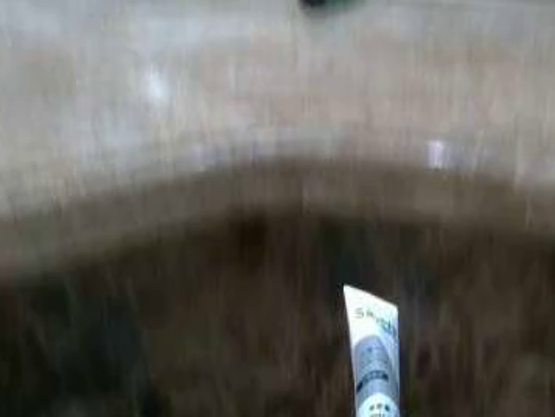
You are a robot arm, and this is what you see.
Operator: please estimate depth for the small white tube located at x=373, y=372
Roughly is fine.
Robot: Around 221 millimeters
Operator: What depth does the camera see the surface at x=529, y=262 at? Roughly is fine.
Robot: Around 269 millimeters
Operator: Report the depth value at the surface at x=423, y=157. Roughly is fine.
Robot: Around 274 millimeters
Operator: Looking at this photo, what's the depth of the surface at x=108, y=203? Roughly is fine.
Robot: Around 265 millimeters
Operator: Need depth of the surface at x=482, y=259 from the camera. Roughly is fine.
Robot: Around 272 millimeters
